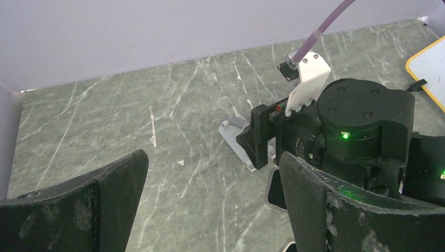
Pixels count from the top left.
Operator: Is the black phone at pixel (275, 192) on the left or right of the gripper as seen in the photo?
Robot: right
Operator: Compute the distance along the gripper's forward axis from the finger tips to the black phone at pixel (275, 192). Measure in inches.
Robot: 3.6
